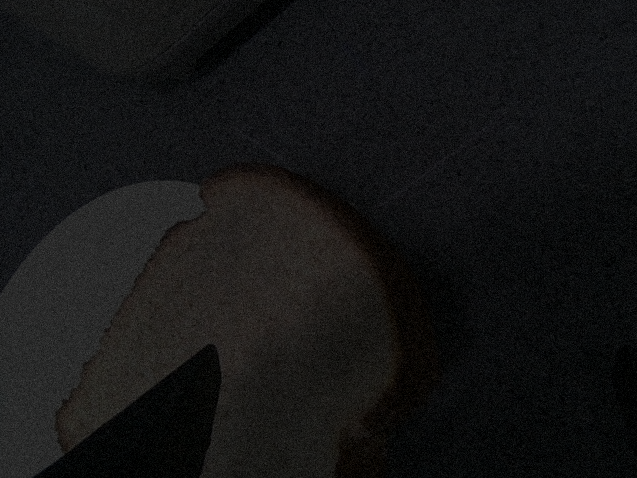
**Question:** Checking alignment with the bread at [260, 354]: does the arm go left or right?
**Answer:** Left

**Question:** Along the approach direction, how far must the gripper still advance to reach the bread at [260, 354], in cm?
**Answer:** Approximately 1.6cm

